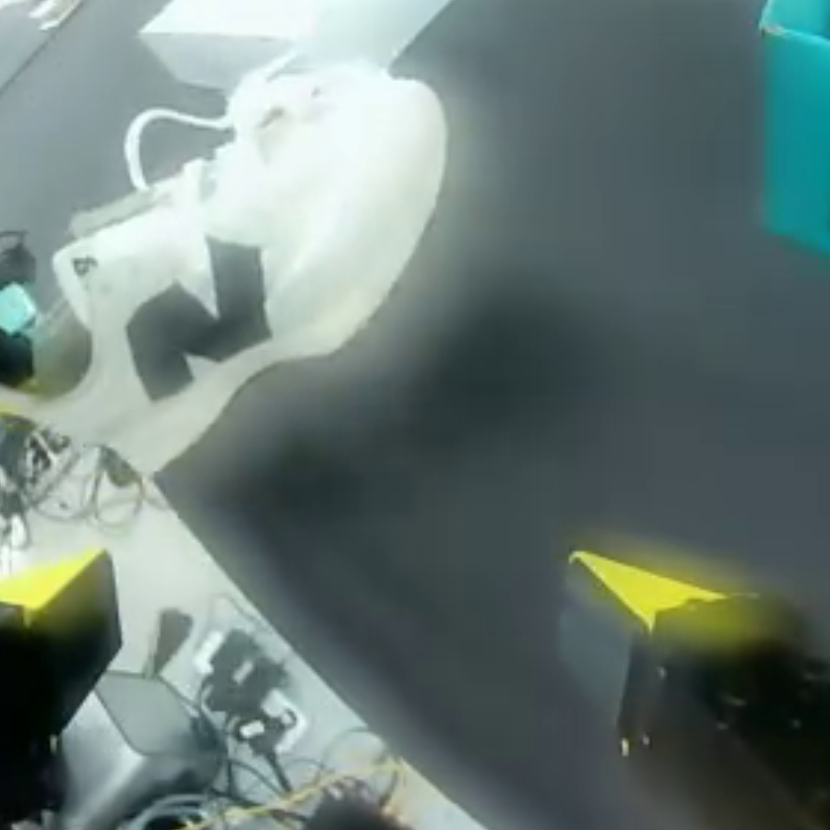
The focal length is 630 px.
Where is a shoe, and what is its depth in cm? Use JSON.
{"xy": [253, 262], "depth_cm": 29.0}
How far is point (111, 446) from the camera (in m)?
0.341
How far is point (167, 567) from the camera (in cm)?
138.6
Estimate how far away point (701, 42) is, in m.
0.432
